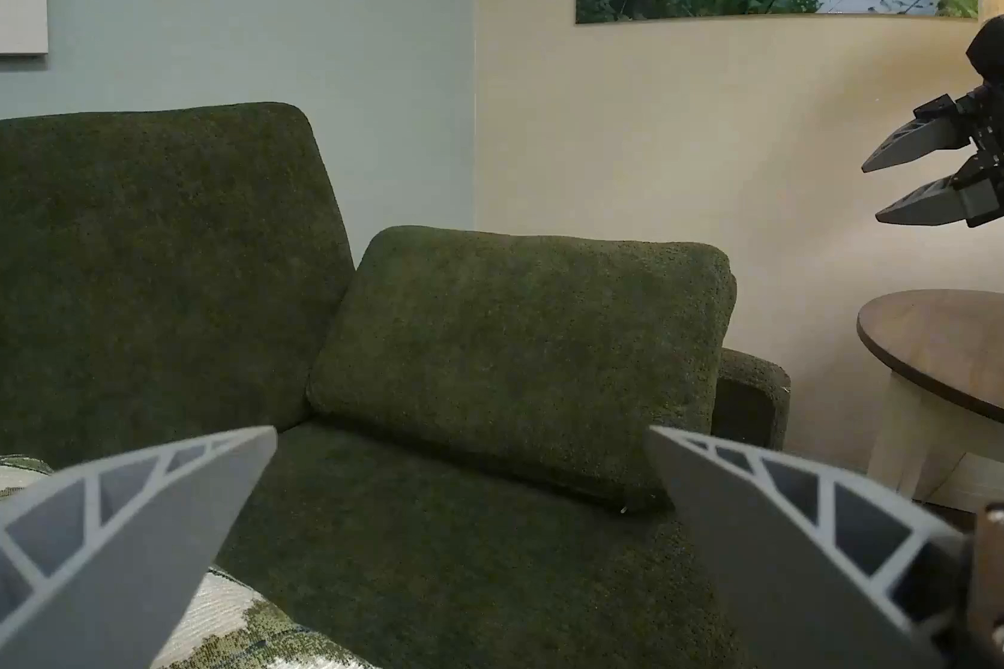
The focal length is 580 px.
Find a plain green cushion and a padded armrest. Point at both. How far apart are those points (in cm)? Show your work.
Plain green cushion: pixel (532, 356), depth ~ 59.4 cm
Padded armrest: pixel (750, 414), depth ~ 62.1 cm
Gap in the image plane ~ 25.5 cm
Depth gap = 62.1 - 59.4 = 2.7 cm
Straight-line distance = sqrt(gap in the image plane**2 + depth gap**2) = sqrt(25.5**2 + 2.7**2) = 25.6 cm
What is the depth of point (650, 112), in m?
1.49
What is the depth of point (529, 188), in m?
1.75
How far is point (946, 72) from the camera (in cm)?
108.8
